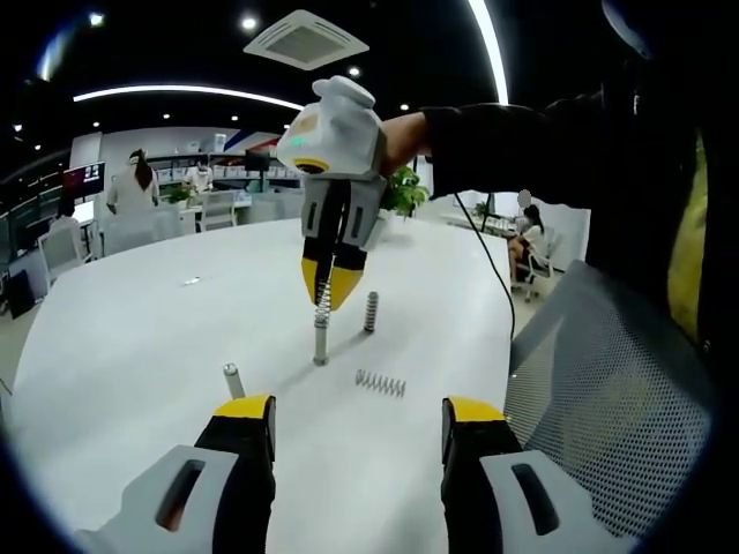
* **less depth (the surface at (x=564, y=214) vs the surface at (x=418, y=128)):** the surface at (x=418, y=128)
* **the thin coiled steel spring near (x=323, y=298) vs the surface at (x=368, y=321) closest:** the thin coiled steel spring near (x=323, y=298)
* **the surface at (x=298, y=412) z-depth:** 20 centimeters
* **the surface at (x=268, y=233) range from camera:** 97 centimeters
